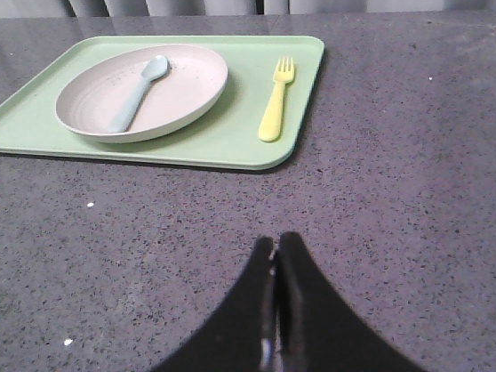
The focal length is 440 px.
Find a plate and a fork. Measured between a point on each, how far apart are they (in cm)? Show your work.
Plate: pixel (87, 104), depth ≈ 51.8 cm
Fork: pixel (271, 123), depth ≈ 45.3 cm
Difference in the image plane ≈ 21.8 cm
Depth difference = 51.8 - 45.3 = 6.5 cm
Distance = √(difference in the image plane² + depth difference²) = √(21.8² + 6.5²) = 22.7 cm
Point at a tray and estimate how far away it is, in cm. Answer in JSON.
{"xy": [221, 140], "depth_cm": 45.0}
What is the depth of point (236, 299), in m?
0.082
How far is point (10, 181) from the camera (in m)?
0.438
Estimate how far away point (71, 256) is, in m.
0.356
